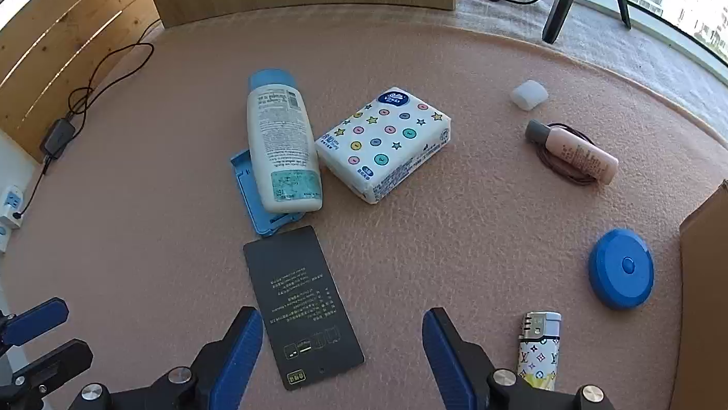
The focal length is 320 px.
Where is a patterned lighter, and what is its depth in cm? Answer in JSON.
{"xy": [539, 351], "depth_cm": 13.2}
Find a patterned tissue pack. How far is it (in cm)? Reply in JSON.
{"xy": [384, 143], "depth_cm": 18.5}
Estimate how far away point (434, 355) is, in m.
0.10
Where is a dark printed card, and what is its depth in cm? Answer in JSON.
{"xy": [303, 306], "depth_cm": 18.3}
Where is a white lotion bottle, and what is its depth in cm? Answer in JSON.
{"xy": [283, 145], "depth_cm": 20.1}
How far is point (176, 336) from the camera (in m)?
0.19
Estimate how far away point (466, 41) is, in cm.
25.5
